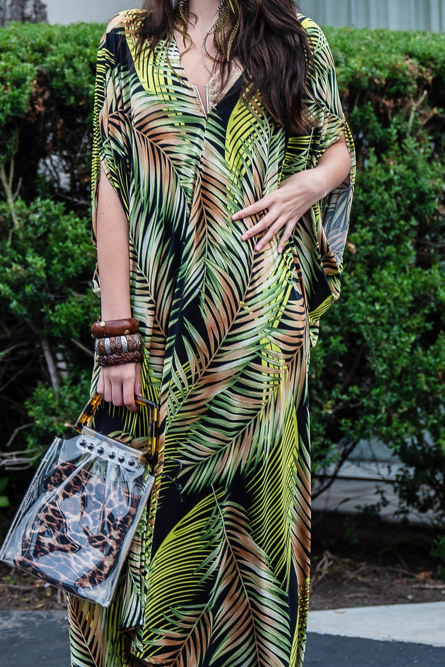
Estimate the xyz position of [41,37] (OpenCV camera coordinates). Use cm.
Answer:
(-62, -101, 546)

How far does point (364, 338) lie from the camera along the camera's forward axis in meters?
5.46

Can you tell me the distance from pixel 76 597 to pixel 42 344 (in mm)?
2390

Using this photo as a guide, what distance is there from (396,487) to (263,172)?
295 cm

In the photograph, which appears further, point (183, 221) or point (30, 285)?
point (30, 285)

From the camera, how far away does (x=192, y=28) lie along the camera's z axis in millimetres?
3268

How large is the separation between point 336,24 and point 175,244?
17.5 feet

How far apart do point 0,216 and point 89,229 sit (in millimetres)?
300

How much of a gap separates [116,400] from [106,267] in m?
0.27

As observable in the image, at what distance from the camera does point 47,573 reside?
10.3 ft

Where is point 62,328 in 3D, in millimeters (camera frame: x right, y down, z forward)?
(-529, -19, 5386)

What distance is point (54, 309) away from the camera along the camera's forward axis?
17.7 feet

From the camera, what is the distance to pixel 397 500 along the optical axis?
264 inches

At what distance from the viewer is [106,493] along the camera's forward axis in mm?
3150

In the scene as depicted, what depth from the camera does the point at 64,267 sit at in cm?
532

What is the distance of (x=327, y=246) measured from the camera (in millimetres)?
3412

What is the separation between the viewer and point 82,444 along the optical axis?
10.4 ft

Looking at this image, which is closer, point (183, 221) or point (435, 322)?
point (183, 221)

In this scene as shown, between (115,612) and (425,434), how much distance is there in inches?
105

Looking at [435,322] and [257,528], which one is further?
[435,322]

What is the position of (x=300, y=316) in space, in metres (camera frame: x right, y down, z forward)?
(0.16, -0.03, 3.25)
